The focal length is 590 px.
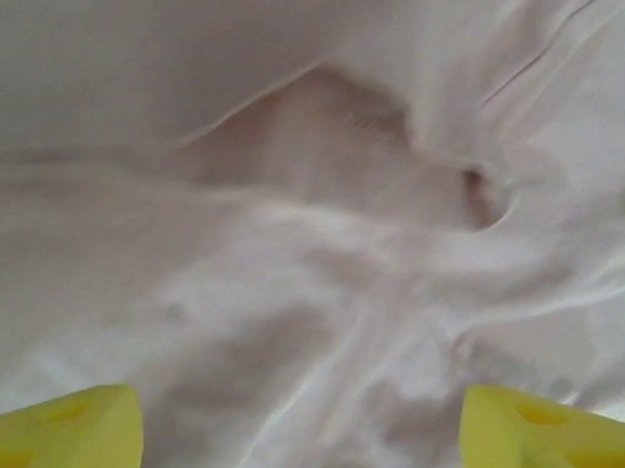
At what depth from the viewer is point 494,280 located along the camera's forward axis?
21.3 cm

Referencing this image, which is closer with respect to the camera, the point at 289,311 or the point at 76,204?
the point at 76,204

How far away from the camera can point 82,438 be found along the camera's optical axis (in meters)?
0.073

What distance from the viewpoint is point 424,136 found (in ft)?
0.571

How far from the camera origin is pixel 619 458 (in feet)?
0.243

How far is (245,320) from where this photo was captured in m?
0.169

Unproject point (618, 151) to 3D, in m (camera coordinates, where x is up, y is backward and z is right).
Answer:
(0.030, -0.219, 0.112)

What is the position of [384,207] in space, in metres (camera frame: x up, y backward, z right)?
(0.008, -0.177, 0.021)

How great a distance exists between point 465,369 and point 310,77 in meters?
0.129

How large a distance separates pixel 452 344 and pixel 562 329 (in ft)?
0.191

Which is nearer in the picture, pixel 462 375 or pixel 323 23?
pixel 323 23

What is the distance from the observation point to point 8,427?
0.075m

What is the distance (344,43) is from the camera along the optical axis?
0.494 feet

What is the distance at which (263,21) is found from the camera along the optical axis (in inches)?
5.45

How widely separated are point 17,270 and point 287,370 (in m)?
0.084

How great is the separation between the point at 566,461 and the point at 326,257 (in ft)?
0.357

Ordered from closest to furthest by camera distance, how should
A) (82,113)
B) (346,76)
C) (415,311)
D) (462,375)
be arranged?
1. (82,113)
2. (346,76)
3. (415,311)
4. (462,375)

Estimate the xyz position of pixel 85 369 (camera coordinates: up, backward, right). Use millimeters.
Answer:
(-34, -151, -58)

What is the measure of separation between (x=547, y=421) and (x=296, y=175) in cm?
9.6

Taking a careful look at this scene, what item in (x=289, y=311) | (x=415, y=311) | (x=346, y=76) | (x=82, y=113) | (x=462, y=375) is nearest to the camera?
(x=82, y=113)

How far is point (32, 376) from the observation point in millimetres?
145

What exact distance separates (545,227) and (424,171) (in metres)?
0.064

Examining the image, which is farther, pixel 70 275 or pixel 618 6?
pixel 618 6
